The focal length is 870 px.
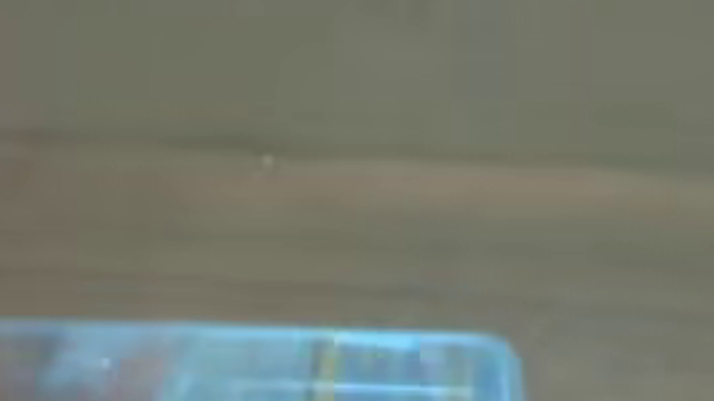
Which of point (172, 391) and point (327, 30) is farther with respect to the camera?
point (327, 30)

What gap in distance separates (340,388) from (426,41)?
32.1 cm

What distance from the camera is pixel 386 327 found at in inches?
21.74

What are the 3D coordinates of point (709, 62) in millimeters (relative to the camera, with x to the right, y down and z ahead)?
(259, -101, 615)

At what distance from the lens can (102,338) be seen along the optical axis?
42.3 cm

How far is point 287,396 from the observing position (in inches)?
16.85

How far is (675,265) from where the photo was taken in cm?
57.6

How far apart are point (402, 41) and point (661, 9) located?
192 millimetres

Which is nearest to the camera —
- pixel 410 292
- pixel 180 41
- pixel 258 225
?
pixel 410 292

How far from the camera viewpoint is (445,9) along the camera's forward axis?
2.089 feet

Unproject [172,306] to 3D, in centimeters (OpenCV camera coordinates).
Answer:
(-12.0, 6.9, 58.5)

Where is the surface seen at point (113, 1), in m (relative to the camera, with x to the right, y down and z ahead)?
(-0.191, -0.158, 0.692)

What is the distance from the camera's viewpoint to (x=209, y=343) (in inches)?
16.31

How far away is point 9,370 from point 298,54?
33.6 cm

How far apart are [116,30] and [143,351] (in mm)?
364

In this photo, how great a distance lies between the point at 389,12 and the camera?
2.125ft

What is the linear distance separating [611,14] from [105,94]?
16.47 inches

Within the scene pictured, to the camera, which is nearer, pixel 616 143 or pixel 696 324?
pixel 696 324

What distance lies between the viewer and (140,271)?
24.30 inches

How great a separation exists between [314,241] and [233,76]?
16.7cm

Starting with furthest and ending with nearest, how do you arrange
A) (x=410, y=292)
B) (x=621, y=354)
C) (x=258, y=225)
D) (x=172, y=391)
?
(x=258, y=225) → (x=410, y=292) → (x=621, y=354) → (x=172, y=391)

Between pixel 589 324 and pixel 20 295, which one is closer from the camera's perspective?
pixel 589 324

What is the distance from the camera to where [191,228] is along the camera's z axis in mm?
655
